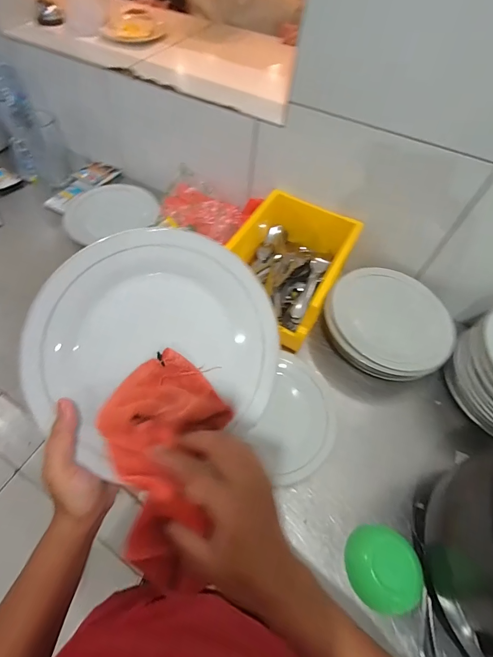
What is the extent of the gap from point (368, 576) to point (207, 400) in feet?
1.263

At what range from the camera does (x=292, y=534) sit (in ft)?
1.783

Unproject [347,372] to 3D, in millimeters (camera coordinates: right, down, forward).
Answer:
(197, 82, 728)

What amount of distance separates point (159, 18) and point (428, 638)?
1.341m

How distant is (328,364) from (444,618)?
38.2cm

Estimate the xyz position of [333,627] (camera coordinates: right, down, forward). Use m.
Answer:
(0.062, 0.216, 0.287)

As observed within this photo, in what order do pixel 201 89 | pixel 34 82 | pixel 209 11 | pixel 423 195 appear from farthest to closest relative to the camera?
pixel 209 11 > pixel 34 82 > pixel 201 89 > pixel 423 195

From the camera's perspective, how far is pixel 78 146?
95.4cm

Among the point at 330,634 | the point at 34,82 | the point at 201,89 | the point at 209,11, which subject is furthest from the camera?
the point at 209,11

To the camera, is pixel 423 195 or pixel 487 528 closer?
pixel 487 528

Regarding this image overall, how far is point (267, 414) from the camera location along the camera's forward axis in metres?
0.646

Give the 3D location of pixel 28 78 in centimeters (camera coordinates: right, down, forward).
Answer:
(-56.9, -65.5, 81.1)

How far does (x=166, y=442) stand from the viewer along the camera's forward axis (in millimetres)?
292

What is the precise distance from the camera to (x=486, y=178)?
0.537 meters

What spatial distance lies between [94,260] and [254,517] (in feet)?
0.783

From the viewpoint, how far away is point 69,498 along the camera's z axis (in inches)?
11.10

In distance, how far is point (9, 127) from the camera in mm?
807

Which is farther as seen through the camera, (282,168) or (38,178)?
(38,178)

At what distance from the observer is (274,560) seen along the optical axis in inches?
10.89

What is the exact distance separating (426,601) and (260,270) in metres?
0.573

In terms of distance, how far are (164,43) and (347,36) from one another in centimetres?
53.5

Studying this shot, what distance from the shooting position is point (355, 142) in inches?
23.76

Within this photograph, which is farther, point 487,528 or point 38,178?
point 38,178
